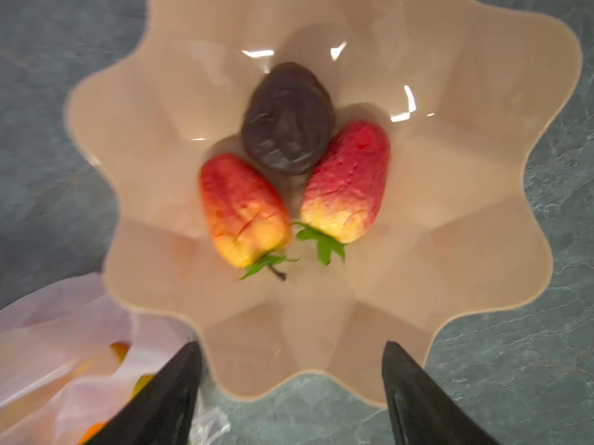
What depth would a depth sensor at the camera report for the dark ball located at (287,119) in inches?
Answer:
5.2
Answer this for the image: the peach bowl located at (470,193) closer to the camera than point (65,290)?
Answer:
yep
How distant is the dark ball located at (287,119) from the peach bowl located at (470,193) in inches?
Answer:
4.5
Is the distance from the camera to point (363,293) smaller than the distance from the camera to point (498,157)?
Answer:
nope
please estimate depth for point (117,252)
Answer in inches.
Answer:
6.0
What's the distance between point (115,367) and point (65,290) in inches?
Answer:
4.8
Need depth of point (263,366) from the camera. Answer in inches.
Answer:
6.6
